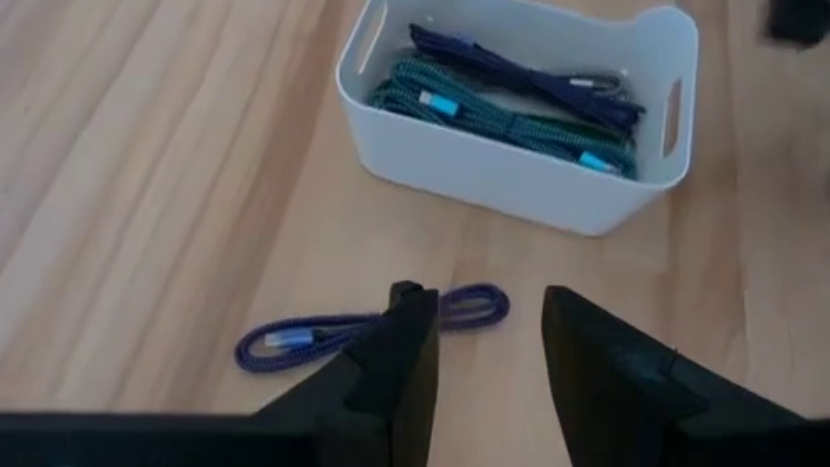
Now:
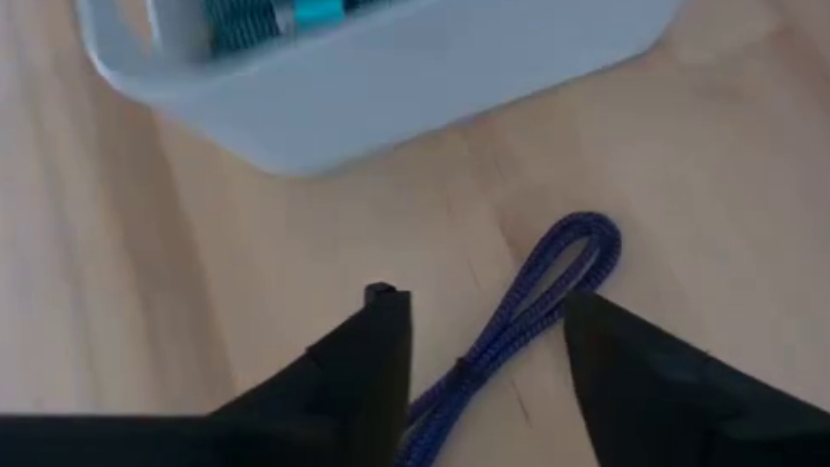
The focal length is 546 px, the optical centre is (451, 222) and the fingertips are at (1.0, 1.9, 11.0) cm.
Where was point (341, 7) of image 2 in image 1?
[454, 113]
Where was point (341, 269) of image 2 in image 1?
[361, 244]
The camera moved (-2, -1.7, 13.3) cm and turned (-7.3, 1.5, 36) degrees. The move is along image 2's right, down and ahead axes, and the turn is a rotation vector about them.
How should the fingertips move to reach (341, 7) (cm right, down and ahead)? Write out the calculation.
In image 1: (454, 113)
Lens distortion: small
With the camera's turn undone = (454, 113) rotated by (7.3, -1.5, -36) degrees = (352, 67)
Disparity in y = 67 - 7 = 60 px
Pixels from centre = 67 - 222 = -155 px
Depth = (focal length * move down - pixels from centre * move ahead) / disparity = (546 * (-1.7) - (-155) * 13.3) / 60 = (-928.2 - (-2061.5)) / 60 = 1133.3 / 60 = 18.9 cm
Right of the camera = (x - centre x) * depth / focal length = (341 - 451) * 18.9 / 546 = -3.8 cm
Down from the camera = (y - centre y) * depth / focal length = (7 - 222) * 18.9 / 546 = -7.4 cm
From the fingertips = (right, down, depth) - fingertips = (-3.8, -7.4, 18.9) - (1.0, 1.9, 11.0) = (-4.8, -9.3, 7.9) cm
Between the fingers? no
